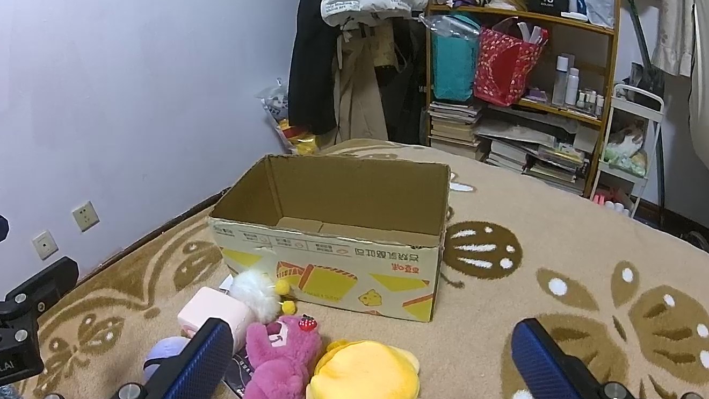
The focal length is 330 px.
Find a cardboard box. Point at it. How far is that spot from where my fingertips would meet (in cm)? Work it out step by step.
Where the fingertips would meet: at (375, 316), depth ≈ 12.9 cm
Cardboard box: at (371, 209), depth ≈ 43.7 cm
Ahead = object depth - fingertip depth = 43.7 - 12.9 = 30.8 cm
Right of the fingertips ≈ -0.2 cm
Down from the fingertips ≈ -5.7 cm
Total distance = √(ahead² + right² + down²) = √(30.8² + (-0.2)² + (-5.7)²) = 31.3 cm
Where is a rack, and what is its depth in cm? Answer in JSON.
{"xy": [554, 22], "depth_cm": 82.2}
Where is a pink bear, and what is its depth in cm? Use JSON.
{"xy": [285, 347], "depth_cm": 26.1}
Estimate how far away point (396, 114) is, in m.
1.298
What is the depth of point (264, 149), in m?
1.405
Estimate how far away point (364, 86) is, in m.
1.210
